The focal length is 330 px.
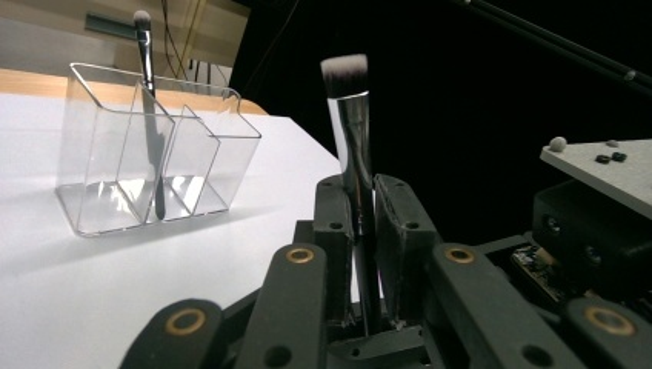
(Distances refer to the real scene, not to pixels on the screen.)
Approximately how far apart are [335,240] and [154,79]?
232 millimetres

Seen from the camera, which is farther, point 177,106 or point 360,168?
point 177,106

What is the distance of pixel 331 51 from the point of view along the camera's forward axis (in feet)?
4.047

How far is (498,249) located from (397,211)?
0.107 m

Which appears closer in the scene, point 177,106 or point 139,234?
point 139,234

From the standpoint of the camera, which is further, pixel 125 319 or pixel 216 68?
pixel 216 68

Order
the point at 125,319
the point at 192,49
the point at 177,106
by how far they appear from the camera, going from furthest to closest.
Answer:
the point at 192,49
the point at 177,106
the point at 125,319

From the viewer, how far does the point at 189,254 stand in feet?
0.853

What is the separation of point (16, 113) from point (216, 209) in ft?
0.645

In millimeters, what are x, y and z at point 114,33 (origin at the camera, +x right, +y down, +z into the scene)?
(-816, -582, 1273)

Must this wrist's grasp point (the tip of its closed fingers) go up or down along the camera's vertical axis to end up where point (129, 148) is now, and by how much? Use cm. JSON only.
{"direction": "up", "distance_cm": 3.0}

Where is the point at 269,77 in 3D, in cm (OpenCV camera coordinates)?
(-24.0, -45.0, 140.6)

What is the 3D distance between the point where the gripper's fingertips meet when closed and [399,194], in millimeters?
25

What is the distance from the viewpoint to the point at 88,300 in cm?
19.7

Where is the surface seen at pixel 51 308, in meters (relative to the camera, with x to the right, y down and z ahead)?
(-0.154, 0.069, 0.185)

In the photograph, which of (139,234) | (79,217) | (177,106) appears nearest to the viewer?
(79,217)

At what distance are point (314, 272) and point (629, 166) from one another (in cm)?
14.2

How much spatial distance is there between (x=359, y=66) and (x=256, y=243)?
10.02 inches

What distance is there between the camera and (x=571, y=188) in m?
0.140

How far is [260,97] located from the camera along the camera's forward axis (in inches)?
56.97

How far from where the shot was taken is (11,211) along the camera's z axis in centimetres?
22.0

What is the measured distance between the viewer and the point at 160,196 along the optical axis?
0.829 ft

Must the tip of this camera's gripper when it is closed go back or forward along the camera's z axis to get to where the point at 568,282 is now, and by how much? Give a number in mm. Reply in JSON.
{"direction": "forward", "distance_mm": 30}

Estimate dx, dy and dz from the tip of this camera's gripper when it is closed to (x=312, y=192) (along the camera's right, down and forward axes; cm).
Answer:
(-2.7, 0.4, 32.0)

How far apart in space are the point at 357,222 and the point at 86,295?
19.5cm

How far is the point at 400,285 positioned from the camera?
0.079m

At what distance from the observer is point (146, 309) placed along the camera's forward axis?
0.687 ft
